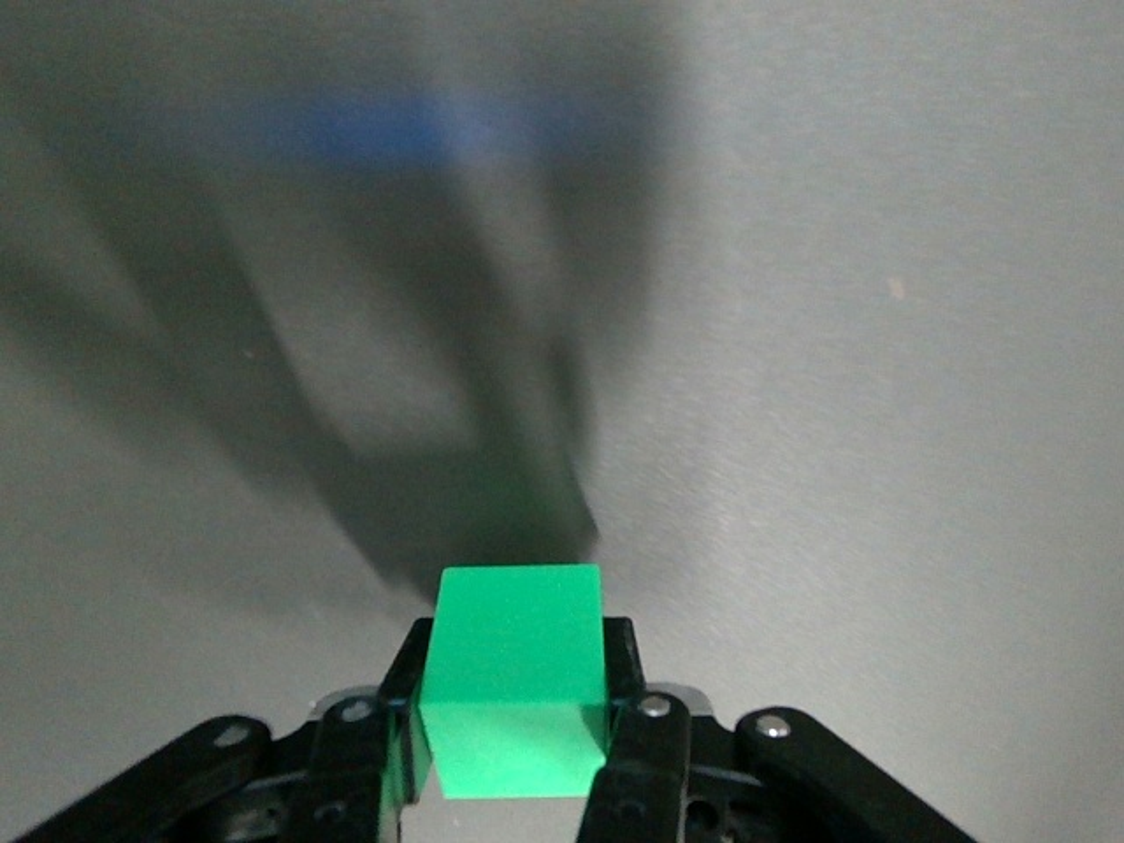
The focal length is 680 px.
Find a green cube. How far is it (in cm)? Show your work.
Location: (518, 668)
Opposite edges: (508, 567), (512, 798)
Size in the image = sqrt((512 - 508)^2 + (798 - 567)^2) = 231 px
Actual size: about 4.8 cm
Depth = focal length * actual size / size in the image = 680 * 4.8 / 231 = 14.1 cm
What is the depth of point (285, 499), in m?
0.140
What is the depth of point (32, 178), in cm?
10.1
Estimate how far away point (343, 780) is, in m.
0.092
